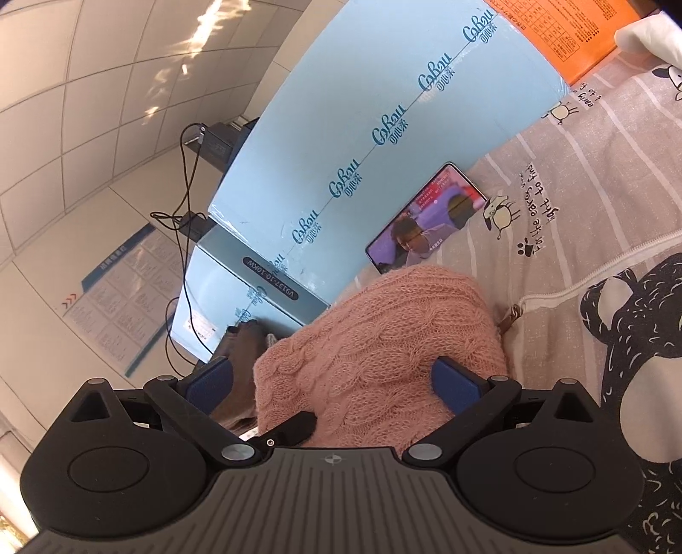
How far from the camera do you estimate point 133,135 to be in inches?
88.00

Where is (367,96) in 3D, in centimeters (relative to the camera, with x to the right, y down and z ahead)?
(4.3, -21.5, 32.1)

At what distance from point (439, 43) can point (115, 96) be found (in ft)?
8.148

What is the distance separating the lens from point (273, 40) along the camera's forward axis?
9.817ft

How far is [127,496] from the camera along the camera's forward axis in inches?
1.47

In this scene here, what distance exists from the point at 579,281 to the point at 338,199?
0.305 m

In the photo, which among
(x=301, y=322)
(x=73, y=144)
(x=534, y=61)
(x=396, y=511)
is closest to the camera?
(x=396, y=511)

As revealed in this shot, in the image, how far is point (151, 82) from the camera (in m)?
1.912

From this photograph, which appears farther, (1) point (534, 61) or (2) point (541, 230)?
(1) point (534, 61)

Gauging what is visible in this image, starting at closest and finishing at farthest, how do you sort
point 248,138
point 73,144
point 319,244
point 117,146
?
point 248,138 → point 319,244 → point 73,144 → point 117,146

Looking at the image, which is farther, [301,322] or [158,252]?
[158,252]

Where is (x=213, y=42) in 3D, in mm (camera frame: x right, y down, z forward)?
(-1075, -2220, 2166)

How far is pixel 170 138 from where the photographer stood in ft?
9.476

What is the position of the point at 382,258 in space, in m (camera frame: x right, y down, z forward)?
(0.066, -0.032, 0.402)

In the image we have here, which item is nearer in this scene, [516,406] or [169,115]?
[516,406]

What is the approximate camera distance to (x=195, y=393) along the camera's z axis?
3.72 inches

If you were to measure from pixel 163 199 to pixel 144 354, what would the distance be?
60.70 inches

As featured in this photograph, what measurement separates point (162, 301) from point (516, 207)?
2483mm

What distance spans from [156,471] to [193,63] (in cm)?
319.2

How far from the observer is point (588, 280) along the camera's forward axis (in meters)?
0.134

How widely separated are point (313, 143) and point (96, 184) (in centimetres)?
285.8

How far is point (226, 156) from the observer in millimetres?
466

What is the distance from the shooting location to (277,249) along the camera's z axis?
45.3 cm
